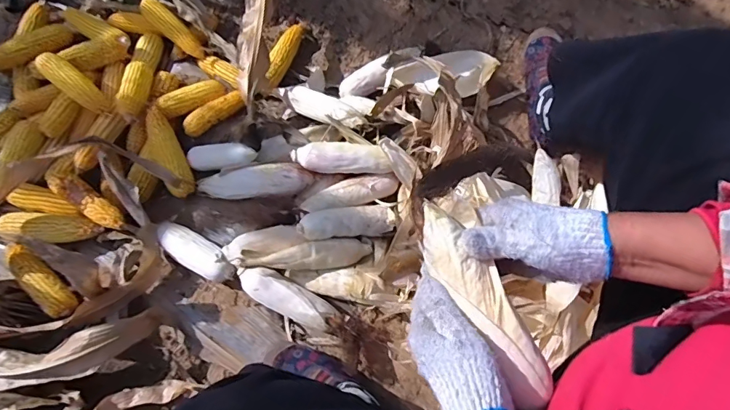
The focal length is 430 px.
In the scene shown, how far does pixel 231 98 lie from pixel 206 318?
44.5 centimetres

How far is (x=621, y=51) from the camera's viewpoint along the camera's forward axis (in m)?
0.532

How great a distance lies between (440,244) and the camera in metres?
0.378

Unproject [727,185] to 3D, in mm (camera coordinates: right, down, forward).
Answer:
(288, -16, 341)

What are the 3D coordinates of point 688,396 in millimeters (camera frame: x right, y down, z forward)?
(183, 108, 242)

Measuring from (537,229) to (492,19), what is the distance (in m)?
0.691

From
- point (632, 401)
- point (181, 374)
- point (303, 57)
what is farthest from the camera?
point (303, 57)

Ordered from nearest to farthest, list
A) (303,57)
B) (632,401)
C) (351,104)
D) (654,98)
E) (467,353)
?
(632,401), (467,353), (654,98), (351,104), (303,57)

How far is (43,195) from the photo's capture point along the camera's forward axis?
2.791 ft

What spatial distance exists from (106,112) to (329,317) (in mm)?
604

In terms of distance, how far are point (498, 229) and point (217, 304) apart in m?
0.584

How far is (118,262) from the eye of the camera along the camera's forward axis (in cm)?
80.1

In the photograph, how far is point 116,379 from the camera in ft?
2.531

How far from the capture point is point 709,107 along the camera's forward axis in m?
0.405

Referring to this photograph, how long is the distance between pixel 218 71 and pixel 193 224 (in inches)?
13.81

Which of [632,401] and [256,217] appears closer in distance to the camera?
[632,401]

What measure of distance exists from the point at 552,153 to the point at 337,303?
492 mm

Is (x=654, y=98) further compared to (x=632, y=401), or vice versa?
(x=654, y=98)

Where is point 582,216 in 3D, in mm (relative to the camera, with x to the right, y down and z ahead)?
(181, 10, 357)

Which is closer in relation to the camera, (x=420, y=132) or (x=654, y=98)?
(x=654, y=98)

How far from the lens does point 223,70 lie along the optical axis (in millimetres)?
950

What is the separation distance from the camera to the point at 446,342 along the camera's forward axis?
1.132ft

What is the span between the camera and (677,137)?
0.406 meters
